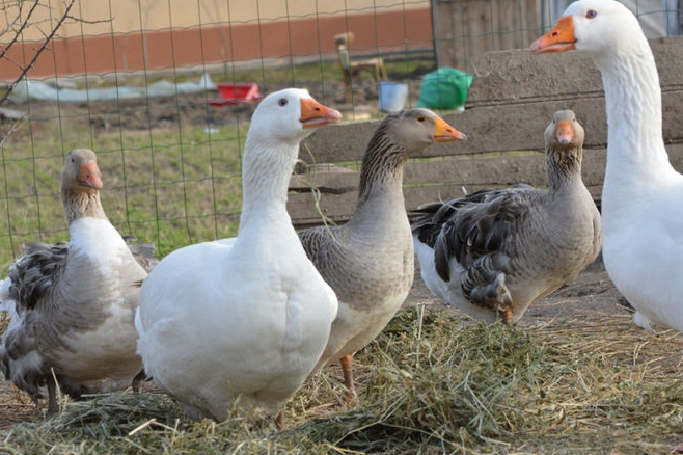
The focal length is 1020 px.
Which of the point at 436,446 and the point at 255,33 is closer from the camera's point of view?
the point at 436,446

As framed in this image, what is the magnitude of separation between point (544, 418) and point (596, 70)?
415cm

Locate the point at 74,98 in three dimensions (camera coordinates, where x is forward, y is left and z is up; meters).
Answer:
(19.25, 5.03, 2.43)

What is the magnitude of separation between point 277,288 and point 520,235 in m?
2.36

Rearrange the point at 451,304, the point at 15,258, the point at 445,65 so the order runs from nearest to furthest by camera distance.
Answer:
the point at 451,304 < the point at 15,258 < the point at 445,65

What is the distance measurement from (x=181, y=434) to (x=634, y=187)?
206 cm

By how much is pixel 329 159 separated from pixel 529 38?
8967 mm

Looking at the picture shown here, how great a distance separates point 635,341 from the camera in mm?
5984

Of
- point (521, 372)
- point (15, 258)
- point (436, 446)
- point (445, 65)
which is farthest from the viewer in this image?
point (445, 65)

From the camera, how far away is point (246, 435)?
13.2ft

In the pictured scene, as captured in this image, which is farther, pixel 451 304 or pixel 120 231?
pixel 120 231

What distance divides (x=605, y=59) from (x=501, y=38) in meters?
12.9

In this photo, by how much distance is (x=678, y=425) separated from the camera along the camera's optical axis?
422 centimetres

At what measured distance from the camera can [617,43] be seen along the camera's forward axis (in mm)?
4142

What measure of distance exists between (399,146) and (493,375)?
1529 mm

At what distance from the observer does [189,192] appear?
10908mm

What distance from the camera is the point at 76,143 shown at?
44.9 ft

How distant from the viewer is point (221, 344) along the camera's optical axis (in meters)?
4.08

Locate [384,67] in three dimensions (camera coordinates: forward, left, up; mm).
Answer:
(20170, -849, 3160)

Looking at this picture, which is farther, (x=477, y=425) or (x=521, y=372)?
(x=521, y=372)

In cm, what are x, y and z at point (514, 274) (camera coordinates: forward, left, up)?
(604, -102, -28)

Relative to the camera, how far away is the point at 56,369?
5.21 meters

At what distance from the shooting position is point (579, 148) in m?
6.14
